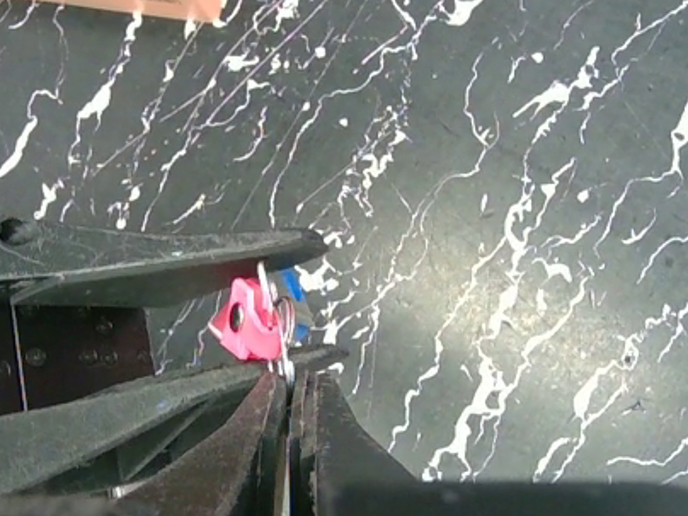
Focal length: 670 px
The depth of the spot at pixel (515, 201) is 42 cm.
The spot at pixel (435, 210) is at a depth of 42 cm.
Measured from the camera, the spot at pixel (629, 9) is 42 cm away.
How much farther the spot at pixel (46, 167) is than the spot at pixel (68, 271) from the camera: 29 cm.
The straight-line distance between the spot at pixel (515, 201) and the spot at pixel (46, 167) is 31 cm.
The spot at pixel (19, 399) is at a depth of 18 cm.
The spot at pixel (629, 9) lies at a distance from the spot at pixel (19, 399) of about 40 cm.
